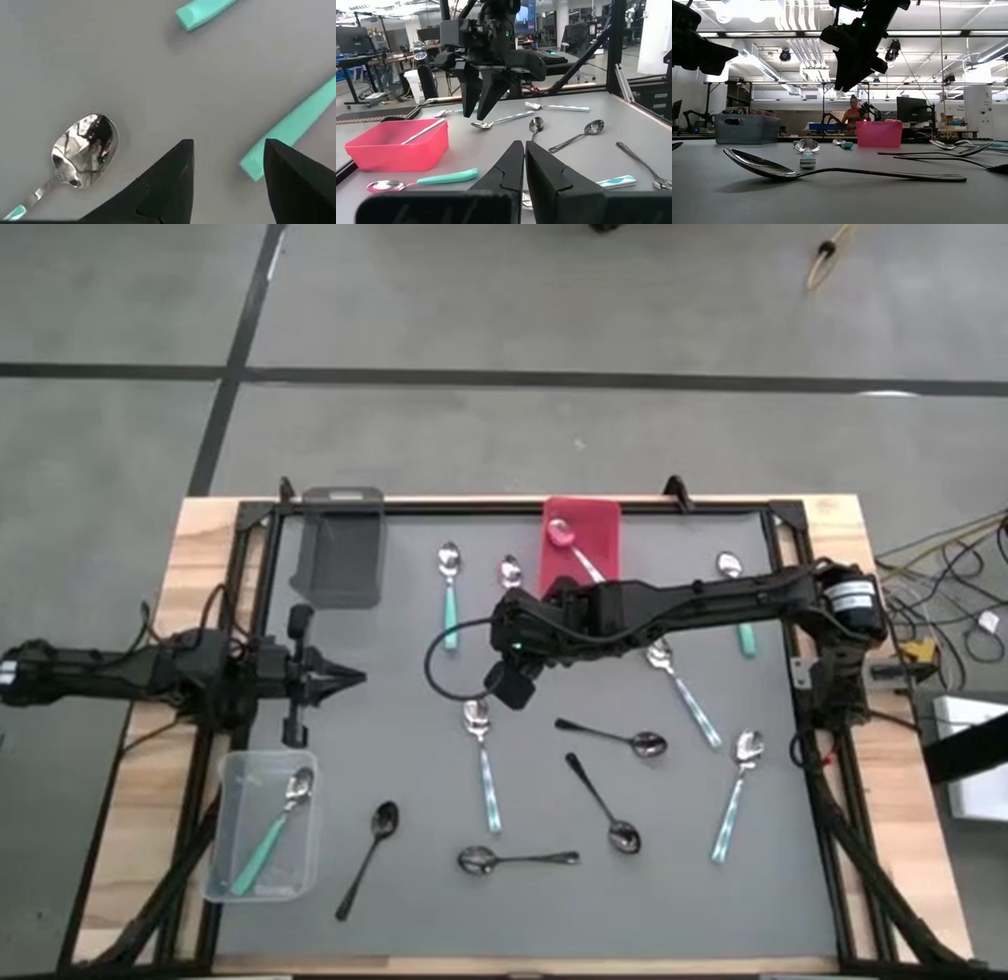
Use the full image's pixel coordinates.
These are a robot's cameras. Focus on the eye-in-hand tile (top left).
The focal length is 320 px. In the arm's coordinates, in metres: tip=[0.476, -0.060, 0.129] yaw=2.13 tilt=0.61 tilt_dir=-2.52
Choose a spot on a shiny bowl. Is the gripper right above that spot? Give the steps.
Shiny bowl: at (84, 148)
Spot straight below the gripper: (228, 169)
Error right in the picture ≈ -0.098 m
Error up in the picture ≈ 0.013 m
Picture right, in the arm's axes = (cos(yaw), sin(yaw)) = (cos(2.13), sin(2.13)) = (-0.531, 0.848)
Picture up, in the arm's axes = (-sin(yaw), cos(yaw)) = (-0.848, -0.531)
Move = error right * picture right + error up * picture up = -0.098 * (-0.531, 0.848) + 0.013 * (-0.848, -0.531) = (0.041, -0.090) m
New position = tip + move = (0.476, -0.060) + (0.041, -0.090) = (0.517, -0.150) m
Distance to move = sqrt(0.041^2 + (-0.090)^2) = 0.099 m
Lined up (within 0.02 m)? 0.099 >= 0.02, so no
